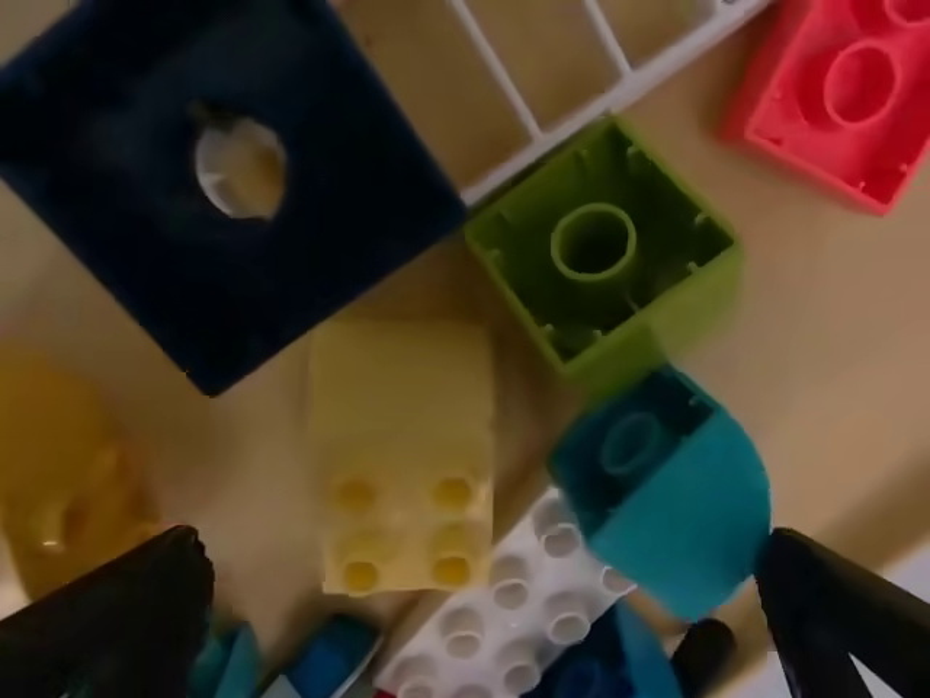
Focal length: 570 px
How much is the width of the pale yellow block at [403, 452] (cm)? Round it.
3 cm
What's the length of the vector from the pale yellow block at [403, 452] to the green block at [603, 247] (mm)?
48 mm
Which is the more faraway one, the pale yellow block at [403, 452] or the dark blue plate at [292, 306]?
the pale yellow block
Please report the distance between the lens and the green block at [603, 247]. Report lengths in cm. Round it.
9 cm
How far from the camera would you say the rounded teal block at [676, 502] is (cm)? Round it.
9 cm
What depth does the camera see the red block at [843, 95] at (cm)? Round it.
9 cm
